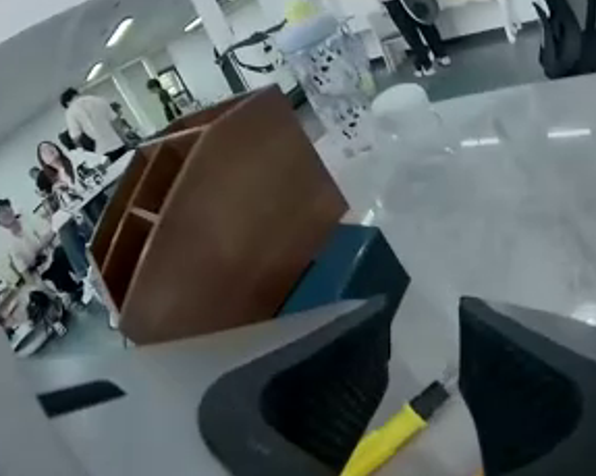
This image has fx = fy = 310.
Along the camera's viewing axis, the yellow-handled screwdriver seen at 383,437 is 0.184 m out.
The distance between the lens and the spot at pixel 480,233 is 0.245 m.
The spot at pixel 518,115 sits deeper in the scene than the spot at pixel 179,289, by 0.132 m.
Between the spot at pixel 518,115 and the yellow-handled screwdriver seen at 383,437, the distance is 0.389 m.
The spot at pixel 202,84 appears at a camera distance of 4.859 m.
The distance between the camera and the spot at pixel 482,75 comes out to 1.999 m.
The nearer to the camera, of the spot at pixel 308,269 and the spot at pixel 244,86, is the spot at pixel 308,269.
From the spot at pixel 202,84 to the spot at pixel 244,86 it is 1.652 m.
